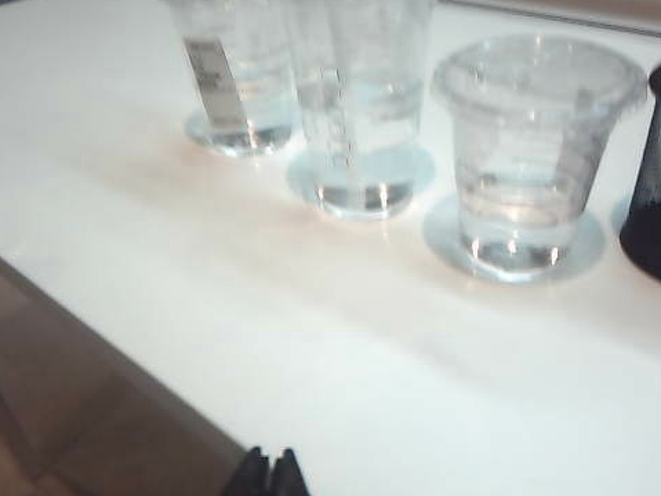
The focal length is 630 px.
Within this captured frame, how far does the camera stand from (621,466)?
0.25 metres

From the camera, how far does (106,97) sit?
1.891 ft

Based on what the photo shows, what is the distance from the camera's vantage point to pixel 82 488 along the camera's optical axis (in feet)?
3.99

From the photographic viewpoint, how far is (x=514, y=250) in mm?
323

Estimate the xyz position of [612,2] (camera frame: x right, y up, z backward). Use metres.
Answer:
(0.314, 0.275, -0.695)

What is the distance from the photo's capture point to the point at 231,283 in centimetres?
35.1

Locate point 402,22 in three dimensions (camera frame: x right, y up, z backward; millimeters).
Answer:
(36, 112, -310)

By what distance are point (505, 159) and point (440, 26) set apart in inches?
17.03

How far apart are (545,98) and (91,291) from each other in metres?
0.26

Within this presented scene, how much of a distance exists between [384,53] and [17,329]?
1.52 meters

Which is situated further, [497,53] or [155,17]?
[155,17]

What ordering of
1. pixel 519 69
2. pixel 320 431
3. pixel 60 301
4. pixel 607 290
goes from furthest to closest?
pixel 60 301 > pixel 607 290 > pixel 519 69 > pixel 320 431

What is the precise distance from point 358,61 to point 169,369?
7.14 inches

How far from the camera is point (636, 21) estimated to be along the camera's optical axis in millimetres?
641

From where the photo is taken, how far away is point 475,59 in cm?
30.5

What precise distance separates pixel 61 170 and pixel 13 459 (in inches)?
41.06

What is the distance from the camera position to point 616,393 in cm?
27.4

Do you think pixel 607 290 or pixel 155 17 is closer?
pixel 607 290

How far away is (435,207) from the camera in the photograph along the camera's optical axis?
1.303ft

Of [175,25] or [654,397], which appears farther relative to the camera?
[175,25]

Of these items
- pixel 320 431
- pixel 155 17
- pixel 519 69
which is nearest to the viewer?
pixel 320 431

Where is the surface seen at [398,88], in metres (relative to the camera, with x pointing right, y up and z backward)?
(0.037, 0.086, -0.337)

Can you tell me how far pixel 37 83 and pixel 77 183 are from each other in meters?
0.22
